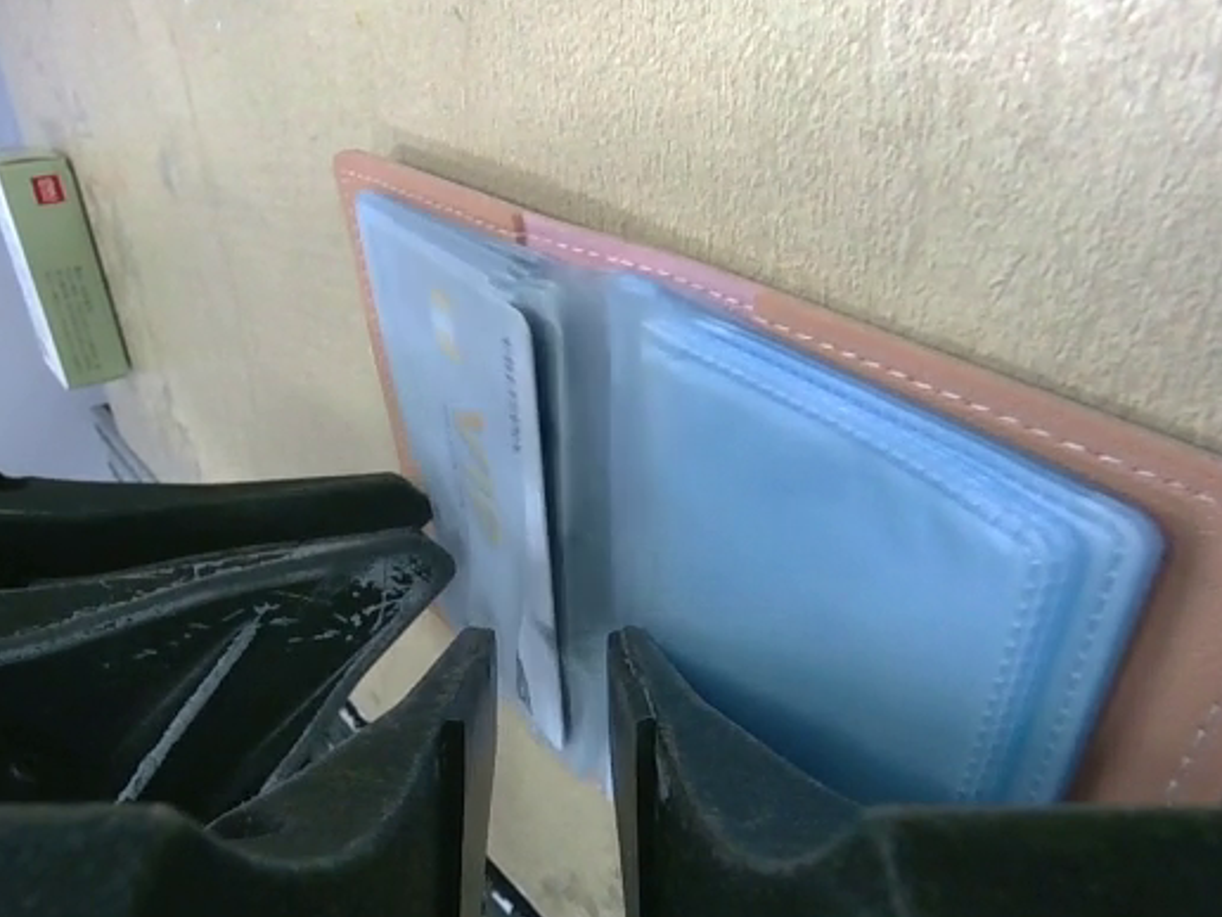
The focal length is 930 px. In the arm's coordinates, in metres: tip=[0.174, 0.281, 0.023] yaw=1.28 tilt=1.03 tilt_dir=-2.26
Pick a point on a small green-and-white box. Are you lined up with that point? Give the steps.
Small green-and-white box: at (31, 186)
Going straight down, the gripper lands at: (595, 629)
Offset right in the picture ≈ -0.424 m
Offset up in the picture ≈ 0.010 m
Picture right, in the arm's axes = (cos(yaw), sin(yaw)) = (cos(1.28), sin(1.28)) = (0.287, 0.958)
Picture up, in the arm's axes = (-sin(yaw), cos(yaw)) = (-0.958, 0.287)
Move = offset right · picture right + offset up · picture up = -0.424 · (0.287, 0.958) + 0.010 · (-0.958, 0.287) = (-0.131, -0.403) m
New position = tip + move = (0.174, 0.281) + (-0.131, -0.403) = (0.043, -0.122) m
Distance to move = √((-0.131)² + (-0.403)²) = 0.424 m
Lined up (within 0.02 m)? 0.424 ≥ 0.02, so no
